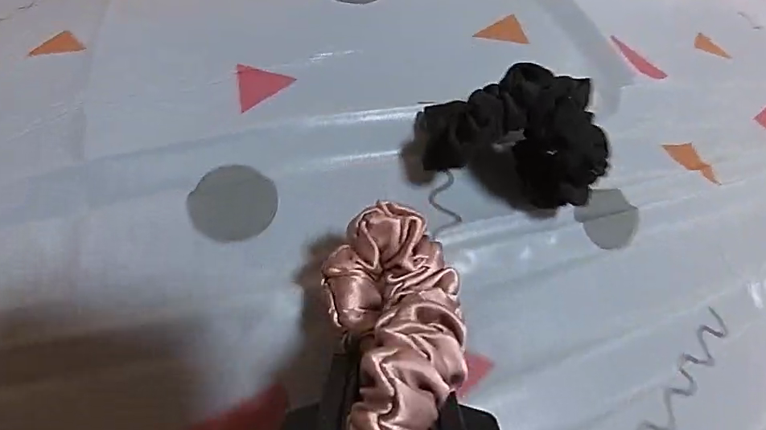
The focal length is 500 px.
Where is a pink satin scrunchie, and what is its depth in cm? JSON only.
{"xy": [395, 313], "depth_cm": 10.9}
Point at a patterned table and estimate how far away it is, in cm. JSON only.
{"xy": [77, 160], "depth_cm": 16.0}
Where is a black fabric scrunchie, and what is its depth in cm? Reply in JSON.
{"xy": [520, 136], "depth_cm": 16.5}
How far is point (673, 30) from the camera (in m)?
0.267
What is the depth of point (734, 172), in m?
0.212
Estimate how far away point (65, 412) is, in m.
0.118
